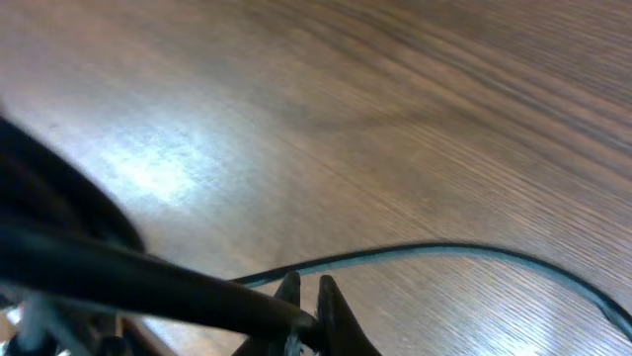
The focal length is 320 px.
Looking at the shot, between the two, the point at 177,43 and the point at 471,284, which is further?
the point at 177,43

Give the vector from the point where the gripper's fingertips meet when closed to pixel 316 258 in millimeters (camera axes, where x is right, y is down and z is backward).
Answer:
(3, 24, -137)

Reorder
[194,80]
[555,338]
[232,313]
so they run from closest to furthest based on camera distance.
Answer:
[232,313]
[555,338]
[194,80]

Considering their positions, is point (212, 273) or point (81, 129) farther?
point (81, 129)

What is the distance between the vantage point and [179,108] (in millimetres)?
273

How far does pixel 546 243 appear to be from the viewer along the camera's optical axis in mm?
173

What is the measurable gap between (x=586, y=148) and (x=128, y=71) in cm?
34.7

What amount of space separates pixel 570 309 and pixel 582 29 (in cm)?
14.6

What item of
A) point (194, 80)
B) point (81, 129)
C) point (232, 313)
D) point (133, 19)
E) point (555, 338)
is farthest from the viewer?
point (81, 129)

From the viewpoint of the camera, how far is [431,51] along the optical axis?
0.188 meters

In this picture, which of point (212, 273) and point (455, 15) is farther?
point (212, 273)

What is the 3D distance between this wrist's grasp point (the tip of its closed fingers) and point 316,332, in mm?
26

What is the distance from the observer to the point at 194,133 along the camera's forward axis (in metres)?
0.269

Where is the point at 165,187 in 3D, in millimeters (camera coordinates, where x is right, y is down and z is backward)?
(-133, 10, -288)

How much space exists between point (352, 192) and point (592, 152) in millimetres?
131

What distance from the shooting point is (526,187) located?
0.573ft

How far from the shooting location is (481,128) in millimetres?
181

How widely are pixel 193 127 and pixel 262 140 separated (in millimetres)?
69

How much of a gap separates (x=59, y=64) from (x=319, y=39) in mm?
299

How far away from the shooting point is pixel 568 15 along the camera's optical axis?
0.160 metres

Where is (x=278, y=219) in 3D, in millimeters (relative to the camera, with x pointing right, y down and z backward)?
(-26, 32, -242)

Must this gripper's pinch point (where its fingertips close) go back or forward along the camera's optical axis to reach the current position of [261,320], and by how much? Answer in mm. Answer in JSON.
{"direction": "back", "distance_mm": 39}

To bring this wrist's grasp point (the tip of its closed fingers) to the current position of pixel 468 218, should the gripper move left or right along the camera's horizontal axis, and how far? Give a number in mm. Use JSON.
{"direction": "right", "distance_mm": 92}

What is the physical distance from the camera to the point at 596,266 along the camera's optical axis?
6.50 inches

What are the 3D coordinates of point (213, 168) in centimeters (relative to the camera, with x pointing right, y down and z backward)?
(-8.2, -0.7, -26.3)

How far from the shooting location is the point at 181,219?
284 mm

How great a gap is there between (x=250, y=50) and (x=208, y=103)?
0.055m
